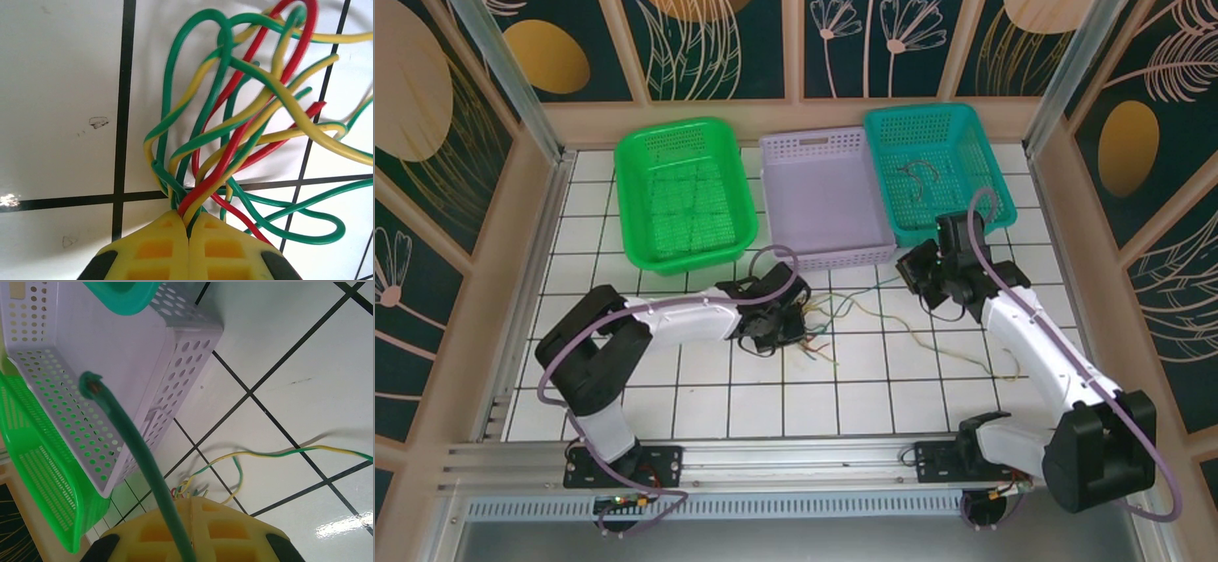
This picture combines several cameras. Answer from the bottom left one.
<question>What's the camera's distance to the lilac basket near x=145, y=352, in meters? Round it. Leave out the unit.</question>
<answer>0.29</answer>
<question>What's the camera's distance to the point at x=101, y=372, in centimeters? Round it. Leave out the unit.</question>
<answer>37</answer>
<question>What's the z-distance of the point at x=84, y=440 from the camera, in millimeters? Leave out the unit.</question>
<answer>344</answer>
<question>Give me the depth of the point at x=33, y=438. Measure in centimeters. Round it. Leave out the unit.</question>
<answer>61</answer>
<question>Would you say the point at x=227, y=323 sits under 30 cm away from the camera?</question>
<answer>yep</answer>
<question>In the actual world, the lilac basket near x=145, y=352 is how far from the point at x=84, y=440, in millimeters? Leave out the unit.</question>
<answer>164</answer>
